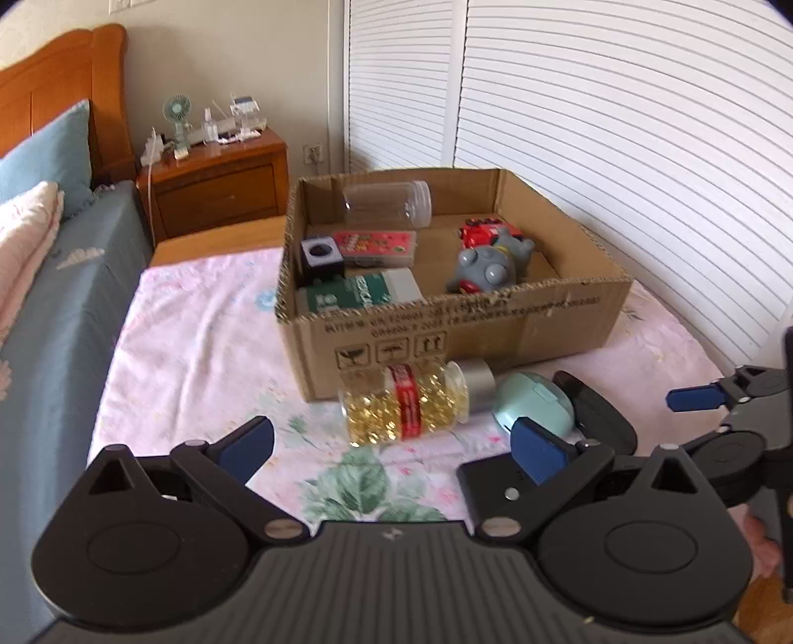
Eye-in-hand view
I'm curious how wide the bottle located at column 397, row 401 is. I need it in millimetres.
42mm
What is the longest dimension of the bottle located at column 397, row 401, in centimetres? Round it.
9cm
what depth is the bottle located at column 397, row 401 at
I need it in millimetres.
204mm
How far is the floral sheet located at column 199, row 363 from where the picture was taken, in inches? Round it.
11in
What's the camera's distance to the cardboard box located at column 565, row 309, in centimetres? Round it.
23cm
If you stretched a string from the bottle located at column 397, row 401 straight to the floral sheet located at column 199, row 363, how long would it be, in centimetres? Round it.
17cm
